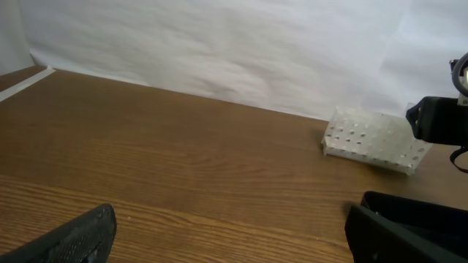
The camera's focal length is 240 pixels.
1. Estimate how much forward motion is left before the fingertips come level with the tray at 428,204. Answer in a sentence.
Only counting the approach direction, the tray at 428,204 is forward of the fingertip plane by 20.0 cm.
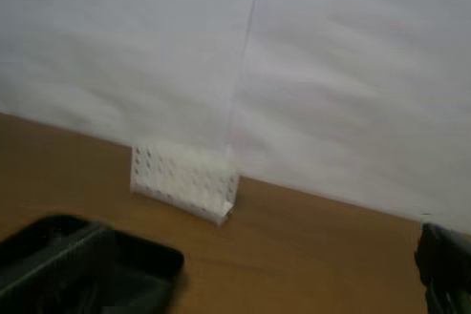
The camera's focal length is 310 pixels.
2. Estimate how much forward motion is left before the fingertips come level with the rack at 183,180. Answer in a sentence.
Only counting the approach direction, the rack at 183,180 is forward of the fingertip plane by 33.9 cm.
